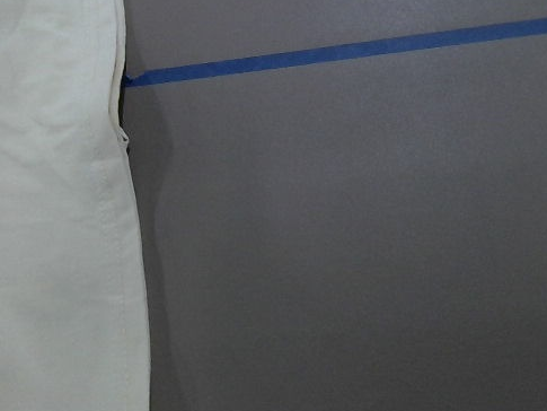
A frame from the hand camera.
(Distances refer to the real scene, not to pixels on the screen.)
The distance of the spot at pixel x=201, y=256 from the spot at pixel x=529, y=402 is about 17.8 centimeters.
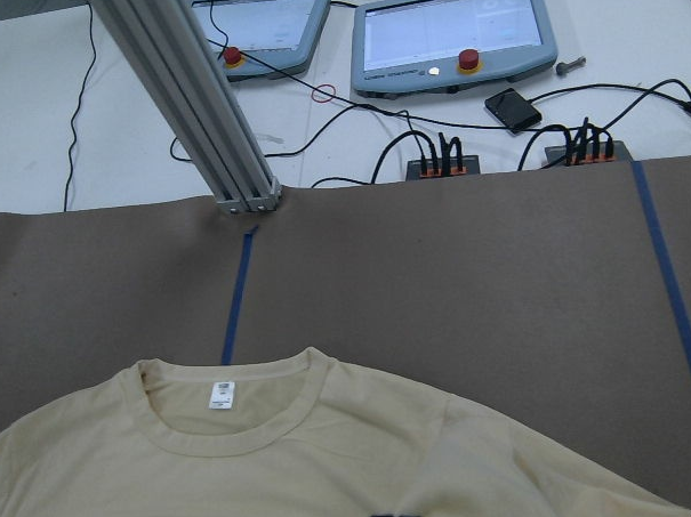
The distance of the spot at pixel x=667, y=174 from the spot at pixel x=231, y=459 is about 48.2 centimeters.
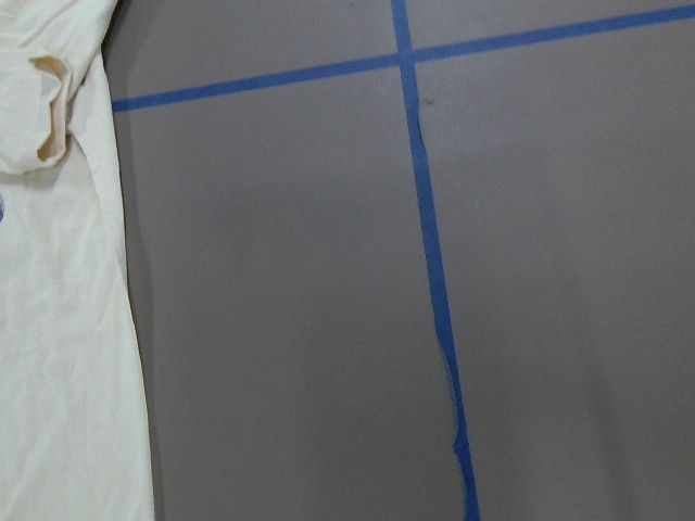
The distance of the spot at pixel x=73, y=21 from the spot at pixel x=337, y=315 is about 31.5 centimeters.
